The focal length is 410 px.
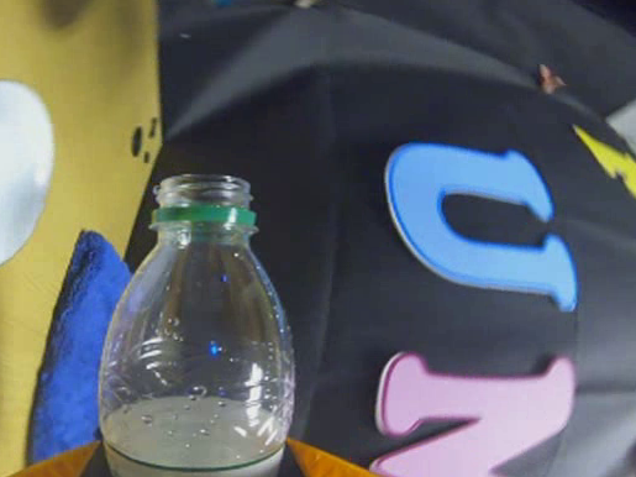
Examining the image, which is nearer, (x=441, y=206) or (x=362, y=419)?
(x=362, y=419)

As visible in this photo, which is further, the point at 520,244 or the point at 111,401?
the point at 520,244

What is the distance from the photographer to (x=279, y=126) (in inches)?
28.20

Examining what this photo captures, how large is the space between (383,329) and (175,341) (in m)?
0.494

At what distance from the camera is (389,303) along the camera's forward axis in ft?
1.934

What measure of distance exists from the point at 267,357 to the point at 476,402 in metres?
0.496

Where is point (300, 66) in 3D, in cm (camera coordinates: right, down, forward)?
(-0.4, -37.0, 71.4)

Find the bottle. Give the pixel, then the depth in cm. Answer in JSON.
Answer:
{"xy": [198, 378], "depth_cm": 9.7}

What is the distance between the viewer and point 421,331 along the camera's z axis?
562 mm

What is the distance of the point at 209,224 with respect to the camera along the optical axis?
11.6cm

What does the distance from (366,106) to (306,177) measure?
19.7 cm

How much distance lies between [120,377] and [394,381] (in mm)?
475

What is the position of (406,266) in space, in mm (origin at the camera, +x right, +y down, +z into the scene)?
(141, 42, 634)

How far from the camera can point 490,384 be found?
20.08 inches

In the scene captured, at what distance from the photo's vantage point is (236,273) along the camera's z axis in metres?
0.114

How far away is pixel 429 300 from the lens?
0.594 metres

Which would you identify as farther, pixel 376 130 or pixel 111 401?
pixel 376 130

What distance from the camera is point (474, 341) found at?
55.4cm
